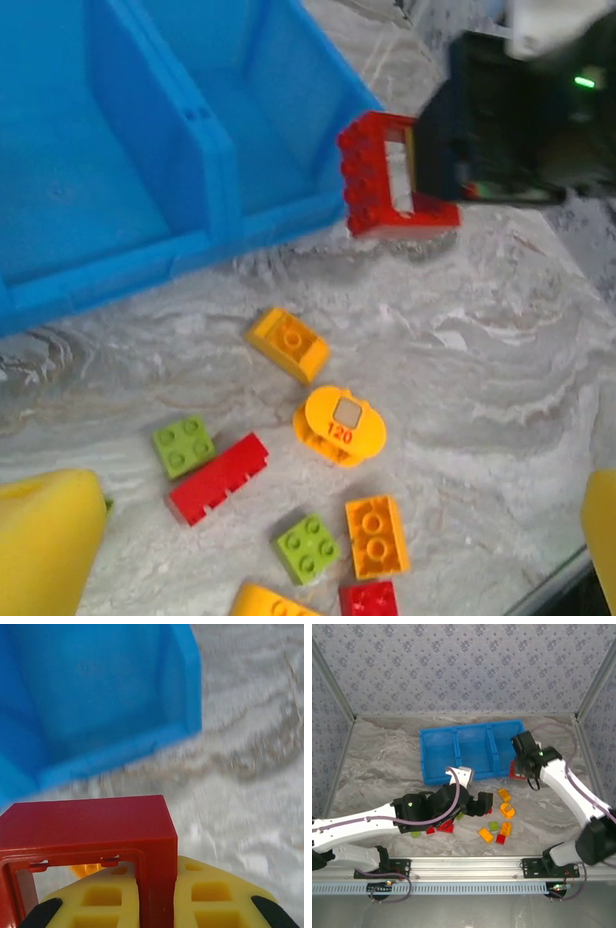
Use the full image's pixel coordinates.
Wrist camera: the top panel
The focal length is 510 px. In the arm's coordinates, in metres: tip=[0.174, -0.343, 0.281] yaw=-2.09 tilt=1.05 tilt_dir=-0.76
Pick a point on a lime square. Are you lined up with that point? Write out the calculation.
Lime square: at (184, 446)
Going straight down, the gripper lands at: (174, 582)
Offset right in the image: about -0.009 m
Offset up in the image: about 0.076 m
Image right, in the arm's axes = (cos(yaw), sin(yaw)) = (cos(-2.09), sin(-2.09)) = (-0.496, -0.868)
Image up, in the arm's axes = (-sin(yaw), cos(yaw)) = (0.868, -0.496)
Move = offset right * image right + offset up * image up = -0.009 * (-0.496, -0.868) + 0.076 * (0.868, -0.496) = (0.070, -0.030) m
Target = tip + move = (0.174, -0.343) + (0.070, -0.030) = (0.244, -0.373) m
Length of the move = sqrt(0.070^2 + (-0.030)^2) = 0.076 m
Lined up (within 0.02 m)? 0.076 >= 0.02, so no
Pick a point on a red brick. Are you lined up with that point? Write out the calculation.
Red brick: at (217, 477)
Going straight down, the gripper lands at: (174, 582)
Offset right in the image: about 0.013 m
Offset up in the image: about 0.056 m
Image right, in the arm's axes = (cos(yaw), sin(yaw)) = (cos(-2.09), sin(-2.09)) = (-0.496, -0.868)
Image up, in the arm's axes = (-sin(yaw), cos(yaw)) = (0.868, -0.496)
Move = offset right * image right + offset up * image up = 0.013 * (-0.496, -0.868) + 0.056 * (0.868, -0.496) = (0.042, -0.039) m
Target = tip + move = (0.174, -0.343) + (0.042, -0.039) = (0.216, -0.382) m
Length of the move = sqrt(0.042^2 + (-0.039)^2) = 0.057 m
Lined up (within 0.02 m)? 0.057 >= 0.02, so no
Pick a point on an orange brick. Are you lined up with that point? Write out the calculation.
Orange brick: at (288, 344)
Going straight down, the gripper lands at: (174, 582)
Offset right in the image: about 0.056 m
Offset up in the image: about 0.163 m
Image right, in the arm's axes = (cos(yaw), sin(yaw)) = (cos(-2.09), sin(-2.09)) = (-0.496, -0.868)
Image up, in the arm's axes = (-sin(yaw), cos(yaw)) = (0.868, -0.496)
Move = offset right * image right + offset up * image up = 0.056 * (-0.496, -0.868) + 0.163 * (0.868, -0.496) = (0.114, -0.129) m
Target = tip + move = (0.174, -0.343) + (0.114, -0.129) = (0.288, -0.472) m
Length of the move = sqrt(0.114^2 + (-0.129)^2) = 0.172 m
Lined up (within 0.02 m)? 0.172 >= 0.02, so no
